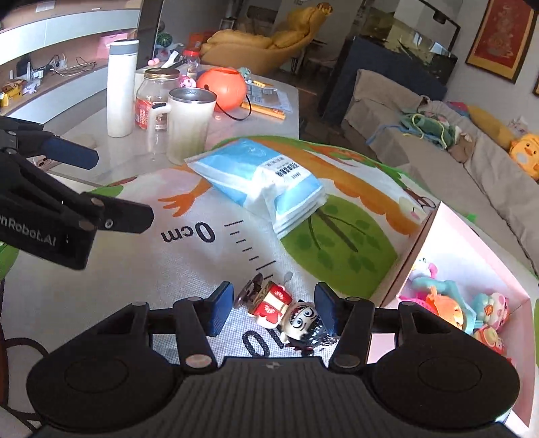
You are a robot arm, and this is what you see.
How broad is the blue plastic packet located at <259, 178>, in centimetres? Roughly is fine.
7 centimetres
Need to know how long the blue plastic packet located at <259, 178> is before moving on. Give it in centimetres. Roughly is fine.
11 centimetres
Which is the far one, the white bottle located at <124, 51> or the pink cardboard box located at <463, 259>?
the white bottle
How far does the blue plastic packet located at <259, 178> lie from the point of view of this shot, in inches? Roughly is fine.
9 inches
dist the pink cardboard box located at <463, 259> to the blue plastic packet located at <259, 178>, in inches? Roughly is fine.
10 inches
